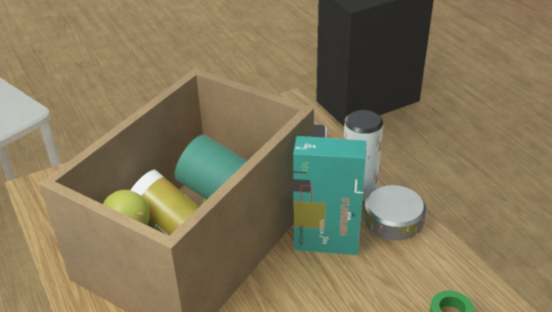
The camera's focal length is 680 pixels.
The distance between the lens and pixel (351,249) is 91.6 centimetres.
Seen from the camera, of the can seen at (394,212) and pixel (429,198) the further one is pixel (429,198).
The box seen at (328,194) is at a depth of 85.9 centimetres.
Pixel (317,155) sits 82.3 centimetres from the camera.
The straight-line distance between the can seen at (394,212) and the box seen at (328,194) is 12.8 centimetres.
